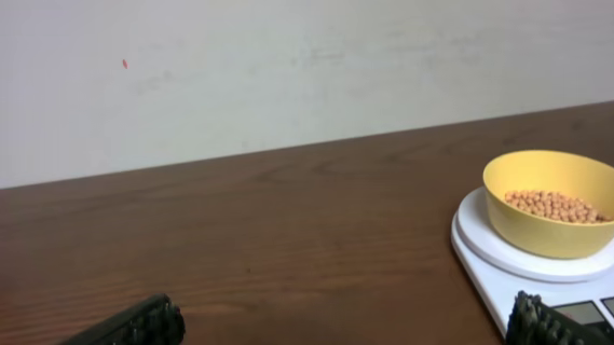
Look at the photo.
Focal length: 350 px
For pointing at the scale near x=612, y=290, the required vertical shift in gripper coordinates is down.
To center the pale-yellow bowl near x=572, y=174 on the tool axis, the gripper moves 20.9 centimeters to the right and 5.2 centimeters down.
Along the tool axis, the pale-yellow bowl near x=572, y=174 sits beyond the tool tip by 22.7 centimeters.
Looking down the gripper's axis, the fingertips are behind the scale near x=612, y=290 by 13.9 centimeters.
